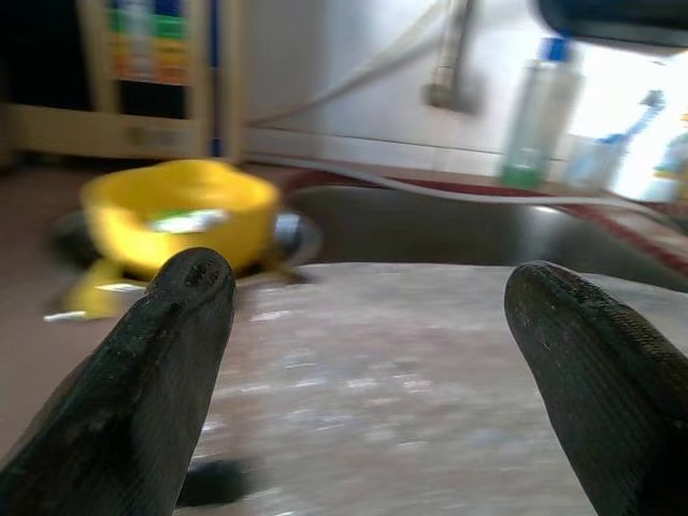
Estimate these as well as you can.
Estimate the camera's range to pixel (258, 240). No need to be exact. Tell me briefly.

It's about 28 cm away.

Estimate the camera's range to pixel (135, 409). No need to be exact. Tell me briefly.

It's about 6 cm away.

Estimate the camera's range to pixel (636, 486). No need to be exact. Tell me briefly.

It's about 6 cm away.

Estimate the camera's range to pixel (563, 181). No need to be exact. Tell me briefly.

It's about 65 cm away.

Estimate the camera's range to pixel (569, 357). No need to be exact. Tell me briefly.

It's about 8 cm away.

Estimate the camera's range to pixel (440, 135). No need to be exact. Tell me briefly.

It's about 65 cm away.

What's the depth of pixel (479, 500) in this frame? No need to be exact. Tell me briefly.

15 cm, roughly.

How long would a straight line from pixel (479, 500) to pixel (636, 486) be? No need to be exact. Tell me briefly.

11 cm

